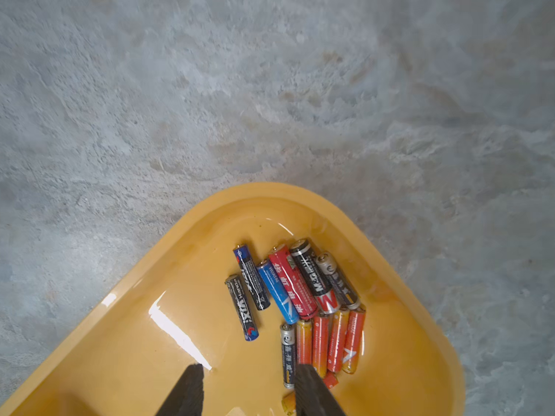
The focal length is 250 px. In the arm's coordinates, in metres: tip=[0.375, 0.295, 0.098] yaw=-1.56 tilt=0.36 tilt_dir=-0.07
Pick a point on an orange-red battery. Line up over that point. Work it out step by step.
Orange-red battery: pixel (336, 344)
Where the gripper would land: (247, 299)
Error right in the picture ≈ 0.062 m
Error up in the picture ≈ -0.028 m
Picture right, in the arm's axes = (cos(yaw), sin(yaw)) = (cos(-1.56), sin(-1.56)) = (0.011, -1.000)
Picture up, in the arm's axes = (-sin(yaw), cos(yaw)) = (1.000, 0.011)
Move = error right × picture right + error up × picture up = 0.062 × (0.011, -1.000) + (-0.028) × (1.000, 0.011) = (-0.027, -0.062) m
New position = tip + move = (0.375, 0.295) + (-0.027, -0.062) = (0.348, 0.233) m
Distance to move = √((-0.027)² + (-0.062)²) = 0.068 m
Lined up before the move (within 0.02 m)? 0.068 ≥ 0.02, so no
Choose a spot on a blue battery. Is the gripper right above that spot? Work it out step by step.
Blue battery: pixel (277, 291)
Where the gripper would land: (247, 299)
Error right in the picture ≈ 0.020 m
Error up in the picture ≈ 0.008 m
Picture right, in the arm's axes = (cos(yaw), sin(yaw)) = (cos(-1.56), sin(-1.56)) = (0.011, -1.000)
Picture up, in the arm's axes = (-sin(yaw), cos(yaw)) = (1.000, 0.011)
Move = error right × picture right + error up × picture up = 0.020 × (0.011, -1.000) + 0.008 × (1.000, 0.011) = (0.008, -0.020) m
New position = tip + move = (0.375, 0.295) + (0.008, -0.020) = (0.383, 0.275) m
Distance to move = √(0.008² + (-0.020)²) = 0.022 m
Lined up (within 0.02 m)? 0.022 ≥ 0.02, so no
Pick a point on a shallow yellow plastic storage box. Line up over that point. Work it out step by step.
Shallow yellow plastic storage box: pixel (165, 322)
Where the gripper would land: (247, 299)
Error right in the picture ≈ -0.059 m
Error up in the picture ≈ -0.018 m
Picture right, in the arm's axes = (cos(yaw), sin(yaw)) = (cos(-1.56), sin(-1.56)) = (0.011, -1.000)
Picture up, in the arm's axes = (-sin(yaw), cos(yaw)) = (1.000, 0.011)
Move = error right × picture right + error up × picture up = -0.059 × (0.011, -1.000) + (-0.018) × (1.000, 0.011) = (-0.019, 0.059) m
New position = tip + move = (0.375, 0.295) + (-0.019, 0.059) = (0.356, 0.354) m
Distance to move = √((-0.019)² + 0.059²) = 0.062 m
Lined up before the move (within 0.02 m)? 0.062 ≥ 0.02, so no
